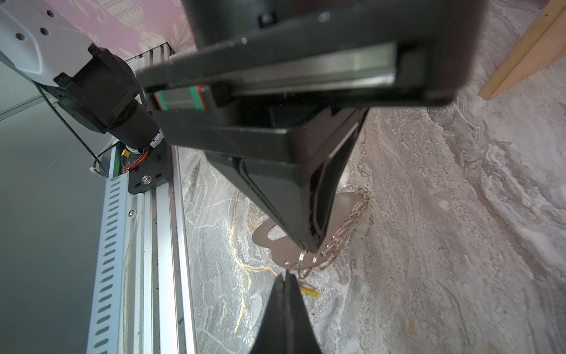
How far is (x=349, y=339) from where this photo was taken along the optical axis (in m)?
0.19

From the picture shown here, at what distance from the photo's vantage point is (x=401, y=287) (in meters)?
0.20

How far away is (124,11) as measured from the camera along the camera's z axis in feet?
1.50

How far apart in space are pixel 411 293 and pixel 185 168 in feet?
1.10

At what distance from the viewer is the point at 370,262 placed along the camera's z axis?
0.21 meters

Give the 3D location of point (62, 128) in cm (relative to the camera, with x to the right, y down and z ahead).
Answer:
(-48.9, -9.1, 43.7)

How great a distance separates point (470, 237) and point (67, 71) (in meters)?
0.46

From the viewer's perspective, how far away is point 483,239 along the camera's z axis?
0.668ft

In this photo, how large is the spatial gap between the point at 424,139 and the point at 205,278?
0.33 m

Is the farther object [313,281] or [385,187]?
[385,187]

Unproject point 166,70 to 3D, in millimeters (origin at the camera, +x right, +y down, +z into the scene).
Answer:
(-37, -30, 62)

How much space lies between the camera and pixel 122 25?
0.47 meters

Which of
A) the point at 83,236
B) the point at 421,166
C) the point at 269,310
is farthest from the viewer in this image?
the point at 83,236

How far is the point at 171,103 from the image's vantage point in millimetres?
68

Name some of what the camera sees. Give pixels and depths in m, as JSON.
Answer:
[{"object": "yellow-tagged key", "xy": [309, 290], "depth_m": 0.212}]

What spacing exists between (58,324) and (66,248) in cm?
9.7

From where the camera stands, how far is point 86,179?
1.161ft

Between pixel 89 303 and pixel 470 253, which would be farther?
pixel 89 303
